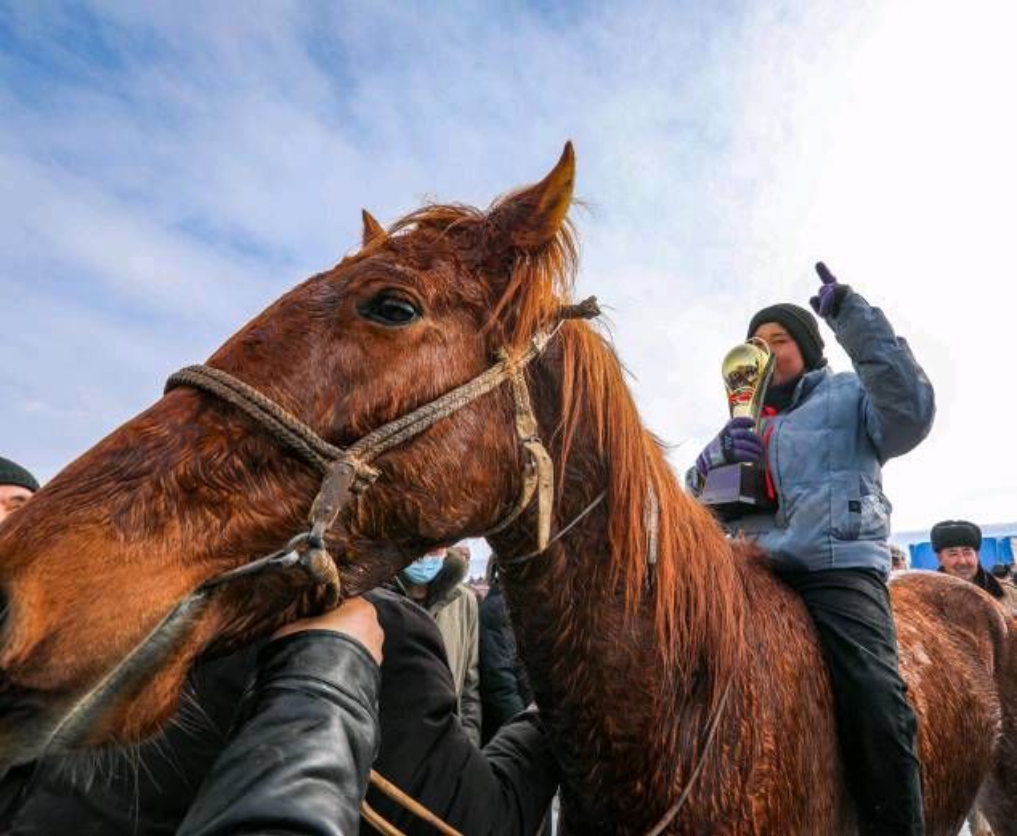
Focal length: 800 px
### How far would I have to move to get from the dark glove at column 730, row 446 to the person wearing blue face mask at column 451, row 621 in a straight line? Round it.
Roughly 1.4 m in a straight line.

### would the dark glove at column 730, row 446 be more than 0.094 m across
No

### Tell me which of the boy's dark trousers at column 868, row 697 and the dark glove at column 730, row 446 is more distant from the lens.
the dark glove

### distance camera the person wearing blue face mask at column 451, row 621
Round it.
That's 2.7 m.

